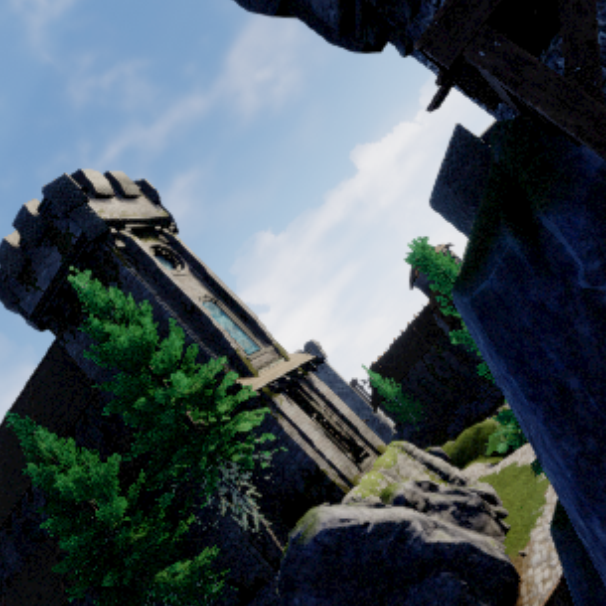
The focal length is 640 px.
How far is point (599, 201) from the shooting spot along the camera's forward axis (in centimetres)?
654

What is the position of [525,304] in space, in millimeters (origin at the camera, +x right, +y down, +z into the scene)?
(2441, -13, 7156)

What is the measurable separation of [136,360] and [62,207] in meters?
11.1

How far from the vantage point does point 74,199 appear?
3010cm

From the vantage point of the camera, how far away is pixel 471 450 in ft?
139

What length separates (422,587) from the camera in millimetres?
21516

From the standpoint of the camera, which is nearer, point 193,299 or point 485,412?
point 193,299

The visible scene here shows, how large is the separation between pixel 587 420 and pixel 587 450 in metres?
0.37

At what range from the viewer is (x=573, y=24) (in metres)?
4.98

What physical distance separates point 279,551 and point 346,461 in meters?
6.99

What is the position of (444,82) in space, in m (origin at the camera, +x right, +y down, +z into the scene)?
(1.52, -2.42, 6.76)

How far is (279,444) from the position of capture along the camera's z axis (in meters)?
28.0

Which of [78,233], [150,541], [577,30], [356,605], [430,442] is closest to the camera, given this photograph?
[577,30]

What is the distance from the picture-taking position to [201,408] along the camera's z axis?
22894 millimetres

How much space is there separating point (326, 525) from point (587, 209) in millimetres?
17465

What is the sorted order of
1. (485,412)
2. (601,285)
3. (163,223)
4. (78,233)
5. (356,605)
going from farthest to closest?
(485,412) → (163,223) → (78,233) → (356,605) → (601,285)

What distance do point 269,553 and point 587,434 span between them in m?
21.6

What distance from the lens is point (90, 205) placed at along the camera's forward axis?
30.9 metres

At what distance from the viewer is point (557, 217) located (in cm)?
668

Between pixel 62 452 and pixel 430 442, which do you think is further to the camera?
pixel 430 442

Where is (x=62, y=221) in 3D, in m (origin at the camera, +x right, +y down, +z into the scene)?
(-11.85, -4.09, 30.53)

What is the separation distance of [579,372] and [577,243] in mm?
1332
